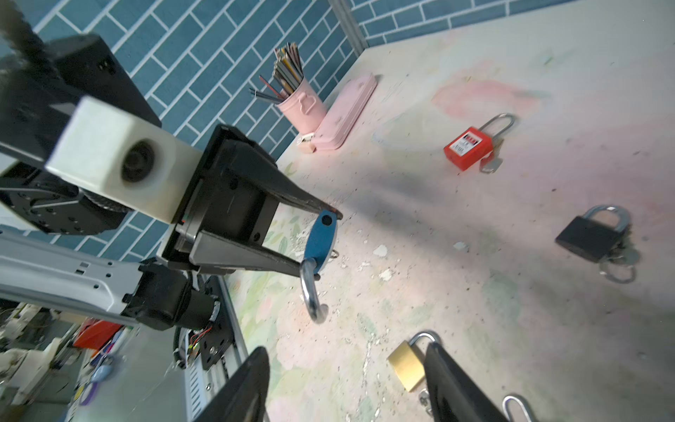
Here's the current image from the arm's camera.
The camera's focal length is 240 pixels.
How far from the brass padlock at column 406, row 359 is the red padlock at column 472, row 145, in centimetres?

~25.4 centimetres.

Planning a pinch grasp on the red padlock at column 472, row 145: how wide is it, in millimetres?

~38 millimetres.

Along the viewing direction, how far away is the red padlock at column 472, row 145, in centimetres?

~30.8 centimetres.

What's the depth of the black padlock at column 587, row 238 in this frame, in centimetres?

~20.6 centimetres.

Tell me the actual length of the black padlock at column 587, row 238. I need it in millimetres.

~59 millimetres.

